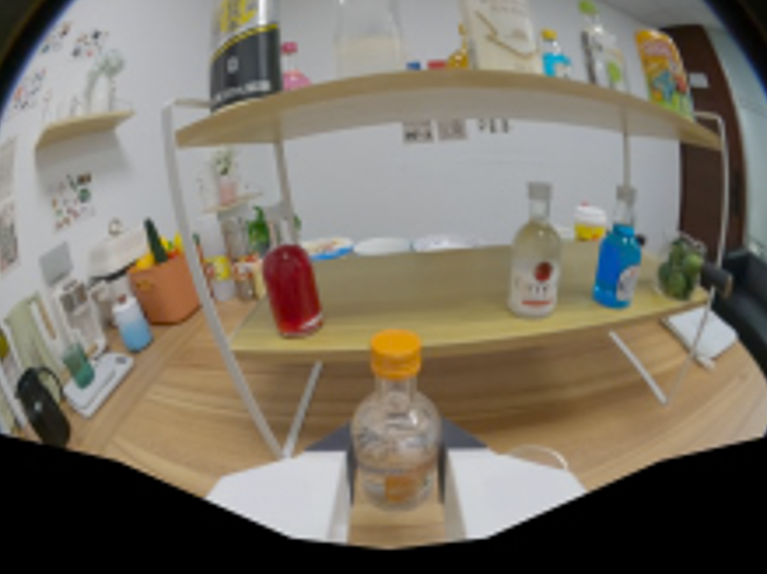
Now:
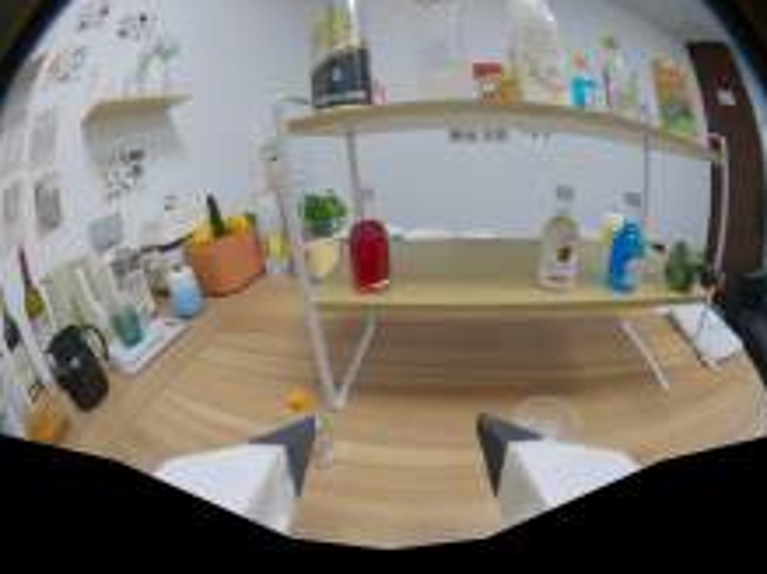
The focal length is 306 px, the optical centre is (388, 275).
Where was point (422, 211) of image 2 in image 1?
[379, 217]
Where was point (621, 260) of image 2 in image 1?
[613, 271]
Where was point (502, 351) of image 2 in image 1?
[471, 376]
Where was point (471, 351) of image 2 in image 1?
[434, 379]
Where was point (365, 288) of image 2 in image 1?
[292, 330]
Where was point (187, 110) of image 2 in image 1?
[132, 127]
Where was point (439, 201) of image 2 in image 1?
[397, 205]
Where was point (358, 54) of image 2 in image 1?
[265, 37]
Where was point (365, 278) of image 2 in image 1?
[289, 318]
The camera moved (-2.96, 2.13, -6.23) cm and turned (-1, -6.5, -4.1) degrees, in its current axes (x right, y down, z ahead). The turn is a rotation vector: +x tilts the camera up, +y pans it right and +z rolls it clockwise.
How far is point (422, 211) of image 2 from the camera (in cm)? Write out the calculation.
Match in image 1: (379, 217)
Lens distortion: small
With the camera's turn undone = (379, 217) rotated by (1, 6.5, 4.1) degrees = (418, 212)
Shift in x = 418 - 422 = -4 px, too small to triangulate
Depth ~ 208.9 cm
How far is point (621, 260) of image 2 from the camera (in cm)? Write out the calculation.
Match in image 1: (613, 271)
Lens distortion: too large to triangulate
Depth ~ 23.6 cm
